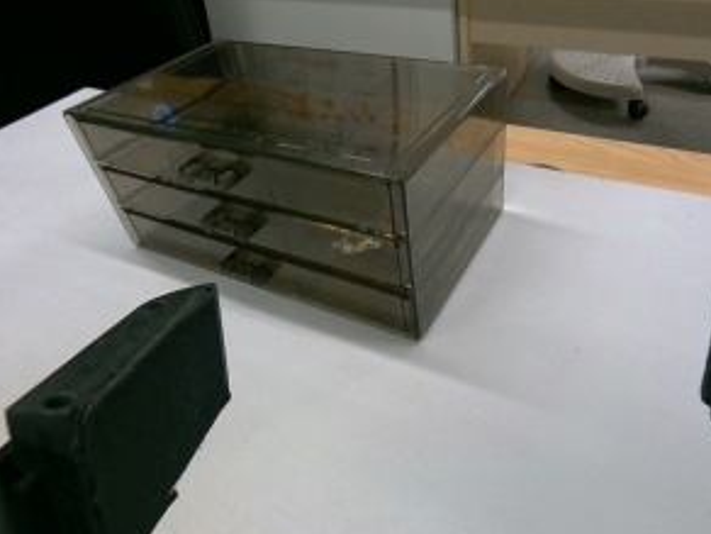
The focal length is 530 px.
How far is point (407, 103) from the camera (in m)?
0.34
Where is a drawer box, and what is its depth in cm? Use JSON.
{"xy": [298, 164], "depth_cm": 24.7}
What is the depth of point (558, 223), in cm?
35.9
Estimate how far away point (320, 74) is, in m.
0.36
